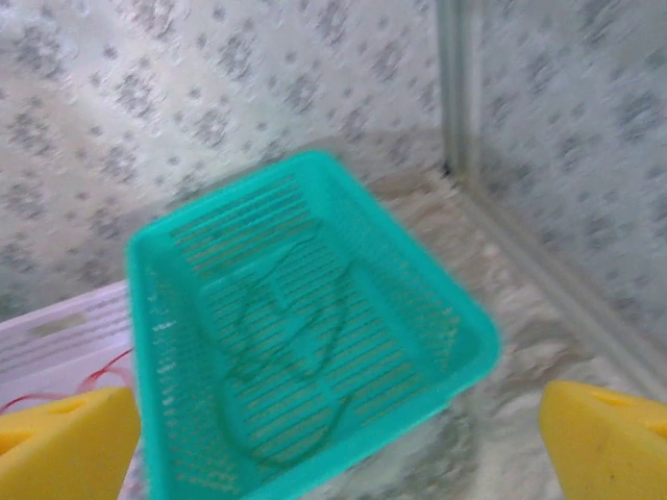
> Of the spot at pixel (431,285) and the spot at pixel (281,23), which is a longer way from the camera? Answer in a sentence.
It would be the spot at pixel (281,23).
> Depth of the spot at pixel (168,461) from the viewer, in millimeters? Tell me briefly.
About 281 millimeters from the camera.
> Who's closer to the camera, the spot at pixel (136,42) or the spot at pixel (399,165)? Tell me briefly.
Going with the spot at pixel (136,42).
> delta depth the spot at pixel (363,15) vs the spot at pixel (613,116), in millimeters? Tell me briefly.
117 millimeters farther.
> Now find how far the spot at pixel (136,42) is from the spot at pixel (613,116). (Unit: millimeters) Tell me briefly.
453 millimeters
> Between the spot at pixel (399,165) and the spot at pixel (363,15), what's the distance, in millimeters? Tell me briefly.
Looks like 215 millimeters.
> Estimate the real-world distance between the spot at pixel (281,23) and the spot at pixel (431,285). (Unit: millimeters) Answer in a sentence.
The distance is about 325 millimeters.
